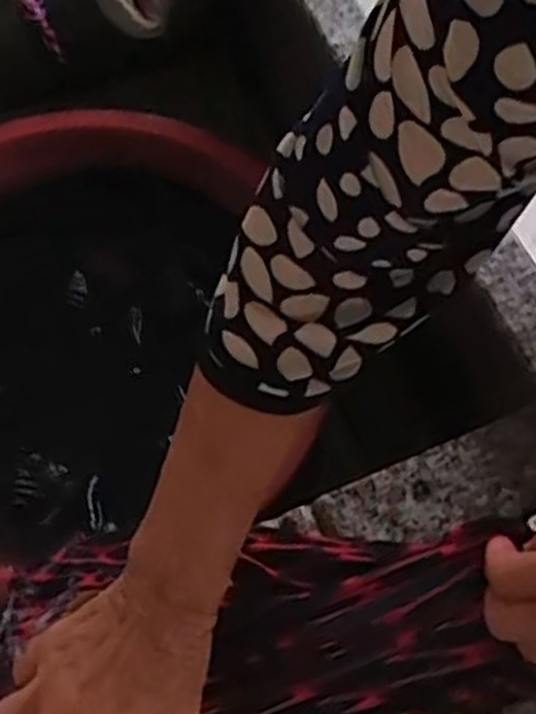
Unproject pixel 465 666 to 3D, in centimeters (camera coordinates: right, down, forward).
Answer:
(9.5, 15.0, 40.6)

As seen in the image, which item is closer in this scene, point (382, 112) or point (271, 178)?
point (382, 112)

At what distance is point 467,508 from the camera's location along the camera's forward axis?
45.3cm

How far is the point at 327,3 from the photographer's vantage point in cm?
57.5

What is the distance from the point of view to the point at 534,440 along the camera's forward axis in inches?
18.21

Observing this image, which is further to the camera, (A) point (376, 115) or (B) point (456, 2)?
(A) point (376, 115)

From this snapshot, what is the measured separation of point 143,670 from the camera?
369mm

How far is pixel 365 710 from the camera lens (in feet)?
1.336

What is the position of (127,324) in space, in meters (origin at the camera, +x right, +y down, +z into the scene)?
(-0.105, -0.025, 0.601)

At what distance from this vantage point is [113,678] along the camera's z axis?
36.7cm

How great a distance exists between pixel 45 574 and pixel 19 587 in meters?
0.017

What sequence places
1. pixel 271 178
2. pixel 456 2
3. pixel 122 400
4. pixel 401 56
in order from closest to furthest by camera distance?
pixel 456 2, pixel 401 56, pixel 271 178, pixel 122 400

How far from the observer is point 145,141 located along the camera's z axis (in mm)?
649

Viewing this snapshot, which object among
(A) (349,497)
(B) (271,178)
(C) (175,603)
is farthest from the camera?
(A) (349,497)

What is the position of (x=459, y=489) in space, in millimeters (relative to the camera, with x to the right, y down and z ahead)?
(104, 73, 457)

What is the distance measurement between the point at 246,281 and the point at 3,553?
285 mm

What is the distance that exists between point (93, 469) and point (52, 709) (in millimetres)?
203

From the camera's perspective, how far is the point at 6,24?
0.714 m

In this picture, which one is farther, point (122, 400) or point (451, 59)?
point (122, 400)

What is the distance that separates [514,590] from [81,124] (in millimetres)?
467

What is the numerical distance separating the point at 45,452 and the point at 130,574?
0.193 meters

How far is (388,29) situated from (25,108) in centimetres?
60.6

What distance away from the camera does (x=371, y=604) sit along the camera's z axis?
0.425 metres
